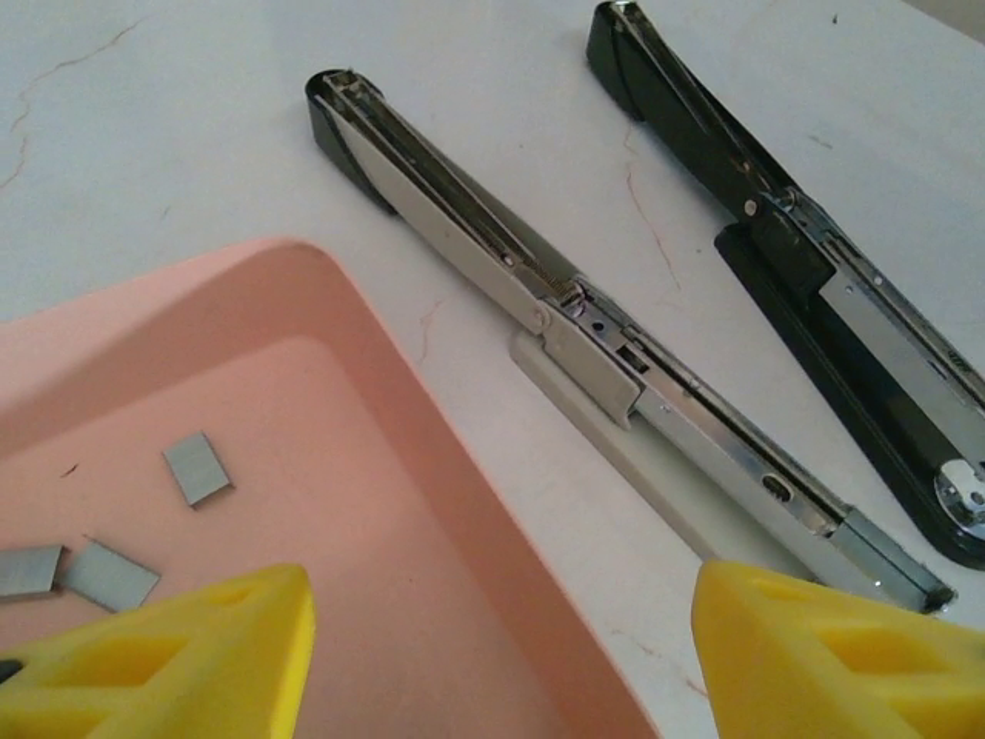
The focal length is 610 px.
I need the width of the staples. In m, please.
=> 0.013 metres
Estimate the camera's range to the pink tray. In m, please.
=> 0.184 metres
Can you estimate how far the staples at (x=200, y=467) is from the pink tray at (x=408, y=461) (m)?
=> 0.060 metres
Camera-to-staples range (m)?
=> 0.175 metres
